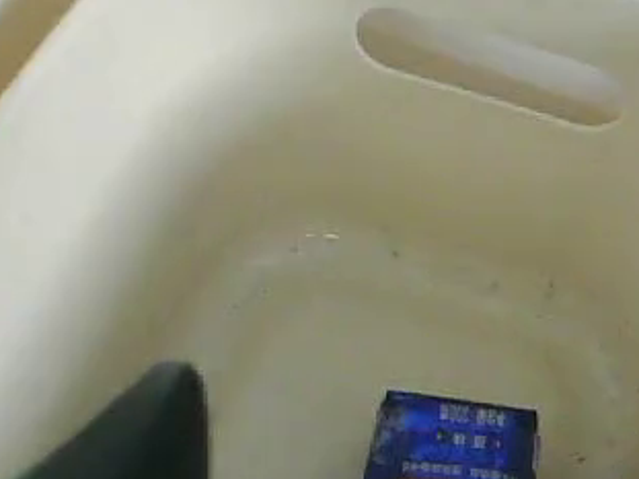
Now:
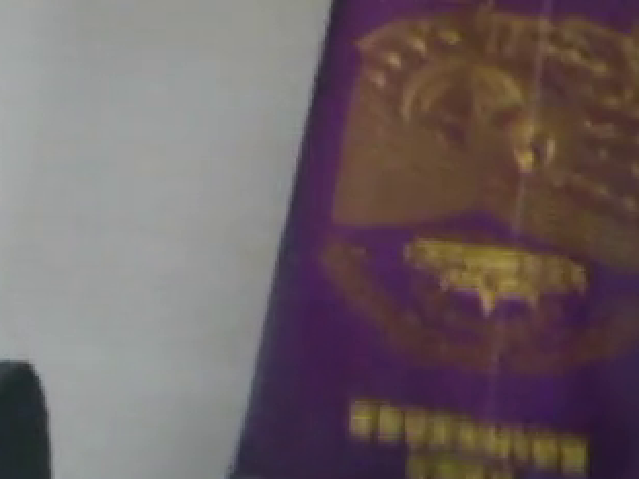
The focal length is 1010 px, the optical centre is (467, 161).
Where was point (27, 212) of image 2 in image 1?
out of view
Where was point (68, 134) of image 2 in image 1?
out of view
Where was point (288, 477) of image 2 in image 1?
out of view
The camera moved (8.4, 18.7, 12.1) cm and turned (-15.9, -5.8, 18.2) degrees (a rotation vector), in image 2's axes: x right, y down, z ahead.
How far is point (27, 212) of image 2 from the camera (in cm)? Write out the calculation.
Match in image 1: out of view, so can't triangulate
Estimated depth ≈ 15.5 cm
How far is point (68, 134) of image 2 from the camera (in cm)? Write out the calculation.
Match in image 1: out of view, so can't triangulate
Estimated depth ≈ 15.7 cm
